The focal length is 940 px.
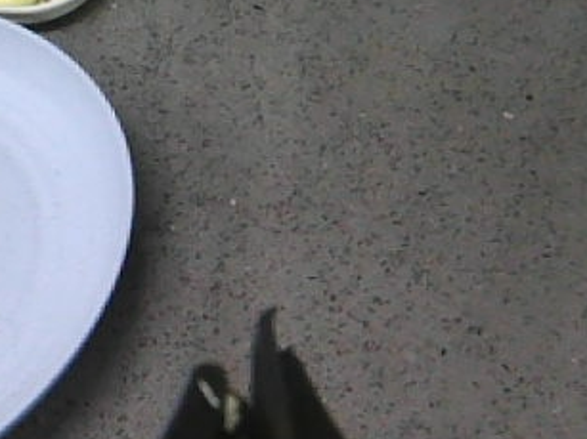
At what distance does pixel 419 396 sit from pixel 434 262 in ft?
0.177

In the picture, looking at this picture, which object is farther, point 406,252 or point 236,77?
point 236,77

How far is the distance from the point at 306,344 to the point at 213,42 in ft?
0.508

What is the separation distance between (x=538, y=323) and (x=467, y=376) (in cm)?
3.4

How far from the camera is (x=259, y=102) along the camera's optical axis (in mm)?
391

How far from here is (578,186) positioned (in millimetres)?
371

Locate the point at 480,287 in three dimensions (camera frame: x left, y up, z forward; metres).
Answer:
(-0.066, -0.024, 0.340)

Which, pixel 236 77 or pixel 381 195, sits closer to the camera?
pixel 381 195

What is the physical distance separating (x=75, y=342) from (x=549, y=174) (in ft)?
0.641

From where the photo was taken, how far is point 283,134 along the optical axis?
14.97 inches

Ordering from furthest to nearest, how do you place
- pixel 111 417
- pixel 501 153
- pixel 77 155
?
pixel 501 153 → pixel 77 155 → pixel 111 417

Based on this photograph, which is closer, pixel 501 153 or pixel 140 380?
pixel 140 380

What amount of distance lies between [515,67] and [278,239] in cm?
13.8

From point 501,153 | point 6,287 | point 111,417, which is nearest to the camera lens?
point 111,417

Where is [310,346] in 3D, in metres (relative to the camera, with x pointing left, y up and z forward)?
(-0.006, -0.043, 0.322)

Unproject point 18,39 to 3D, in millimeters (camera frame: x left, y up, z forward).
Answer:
(109, 71, 364)

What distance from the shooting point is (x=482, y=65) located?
0.409 metres

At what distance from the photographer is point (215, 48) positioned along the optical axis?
0.409 m

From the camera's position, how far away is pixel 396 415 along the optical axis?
30.8 centimetres

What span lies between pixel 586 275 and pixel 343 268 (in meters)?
0.086

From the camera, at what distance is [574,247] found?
0.353 meters

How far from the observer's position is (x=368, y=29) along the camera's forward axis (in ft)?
1.379

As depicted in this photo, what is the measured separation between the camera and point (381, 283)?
339 mm
